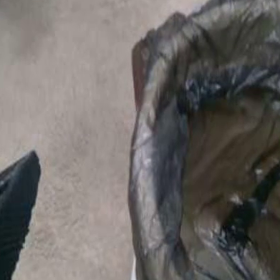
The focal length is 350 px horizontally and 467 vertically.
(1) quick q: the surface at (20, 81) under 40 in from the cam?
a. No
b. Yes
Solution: b
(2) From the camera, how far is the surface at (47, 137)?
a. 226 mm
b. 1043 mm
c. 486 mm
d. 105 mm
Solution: c
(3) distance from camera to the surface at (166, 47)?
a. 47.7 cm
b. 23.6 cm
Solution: b
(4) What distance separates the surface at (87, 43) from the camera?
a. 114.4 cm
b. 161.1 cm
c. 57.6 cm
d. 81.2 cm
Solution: c
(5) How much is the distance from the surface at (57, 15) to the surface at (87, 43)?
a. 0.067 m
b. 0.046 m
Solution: a
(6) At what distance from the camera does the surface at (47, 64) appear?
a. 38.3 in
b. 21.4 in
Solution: b
